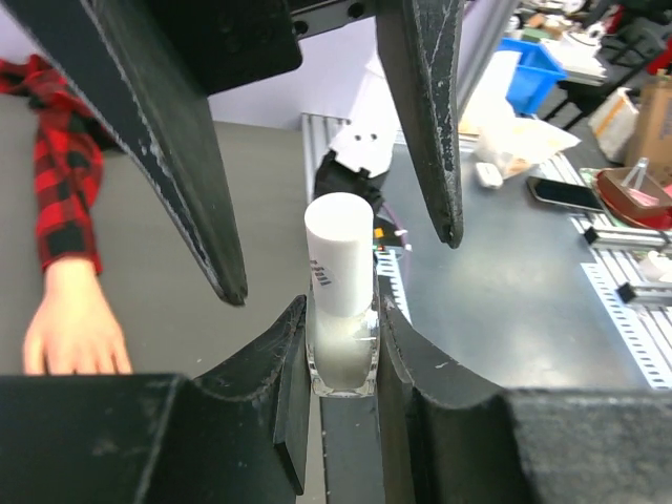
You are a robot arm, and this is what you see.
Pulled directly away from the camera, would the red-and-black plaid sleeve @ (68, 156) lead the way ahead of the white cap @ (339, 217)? yes
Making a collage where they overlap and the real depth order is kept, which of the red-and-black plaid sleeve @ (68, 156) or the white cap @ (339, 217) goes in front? the white cap
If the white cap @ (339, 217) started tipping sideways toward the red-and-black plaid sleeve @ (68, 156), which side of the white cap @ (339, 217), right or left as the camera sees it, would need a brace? left
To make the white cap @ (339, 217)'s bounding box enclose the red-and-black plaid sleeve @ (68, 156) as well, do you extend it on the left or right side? left
